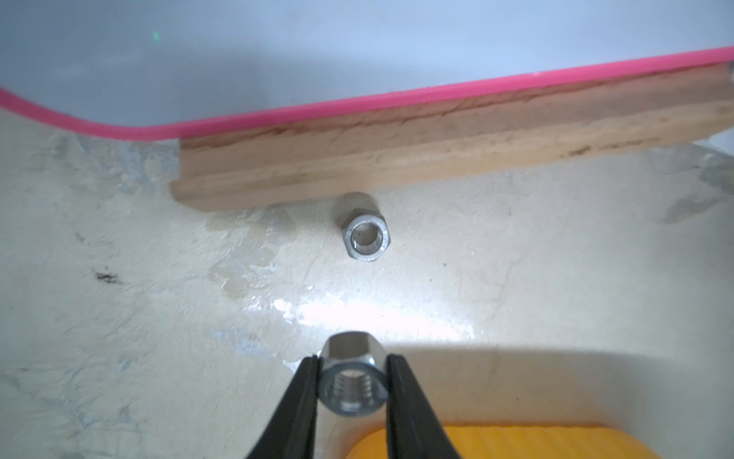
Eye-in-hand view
the nut near (358, 393) range from camera (inches) = 3.5
the nut near (358, 393) grasp width (inches) = 0.8
